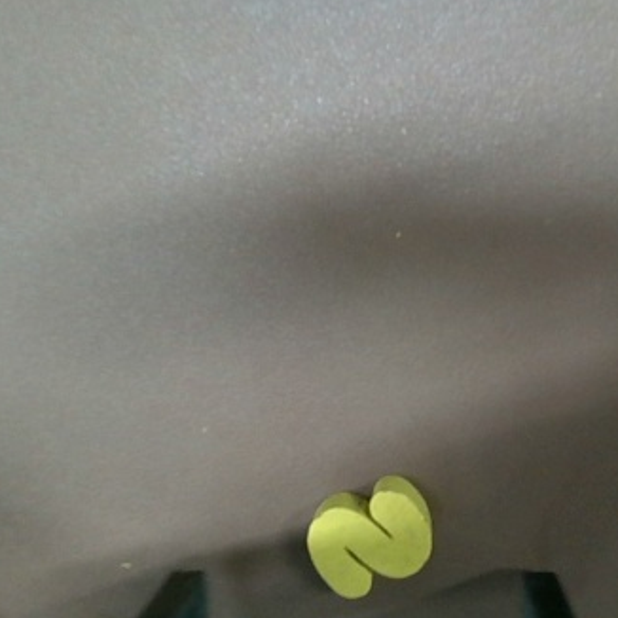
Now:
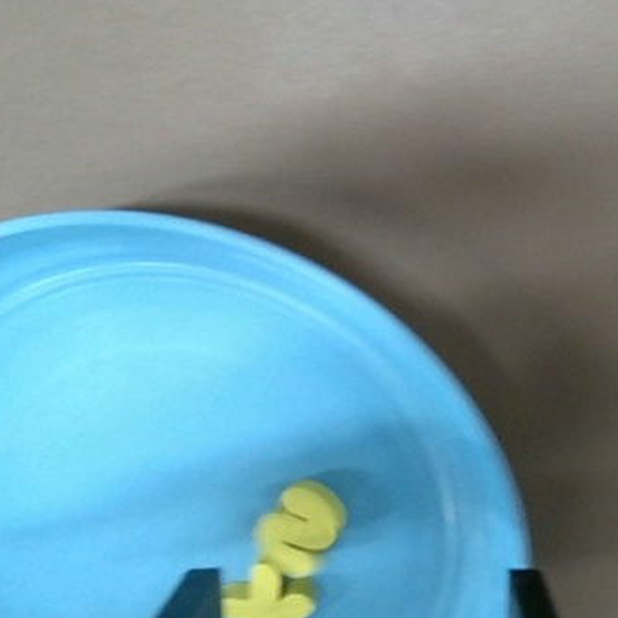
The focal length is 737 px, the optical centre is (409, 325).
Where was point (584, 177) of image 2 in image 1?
[14, 359]
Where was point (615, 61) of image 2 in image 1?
[17, 222]
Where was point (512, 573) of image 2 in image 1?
on the gripper
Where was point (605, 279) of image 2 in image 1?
[69, 478]
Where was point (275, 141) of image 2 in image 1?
out of view
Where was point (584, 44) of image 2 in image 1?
out of view
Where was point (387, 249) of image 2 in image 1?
out of view
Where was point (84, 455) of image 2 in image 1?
out of view
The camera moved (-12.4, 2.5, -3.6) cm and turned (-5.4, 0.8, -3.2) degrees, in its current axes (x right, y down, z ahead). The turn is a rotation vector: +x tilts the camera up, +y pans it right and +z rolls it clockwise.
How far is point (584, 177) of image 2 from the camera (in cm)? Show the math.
In image 1: (14, 359)
Lens distortion: small
Corrected for the turn = (14, 359) rotated by (5.4, -0.8, 3.2) degrees = (1, 267)
Parallax in x = 1 - 584 = -583 px
Pixels from centre = 1 - 409 = -408 px
Depth = (focal length * move right - pixels from centre * move ahead) / parallax = (737 * (-12.4) - (-408) * (-3.6)) / (-583) = (-9138.8 - 1468.8) / (-583) = -10607.6 / (-583) = 18.2 cm
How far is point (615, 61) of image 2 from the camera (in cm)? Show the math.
In image 1: (17, 222)
Lens distortion: small
Corrected for the turn = (17, 222) rotated by (5.4, -0.8, 3.2) degrees = (4, 126)
Parallax in x = 4 - 615 = -611 px
Pixels from centre = 4 - 409 = -405 px
Depth = (focal length * move right - pixels from centre * move ahead) / parallax = (737 * (-12.4) - (-405) * (-3.6)) / (-611) = (-9138.8 - 1458) / (-611) = -10596.8 / (-611) = 17.3 cm
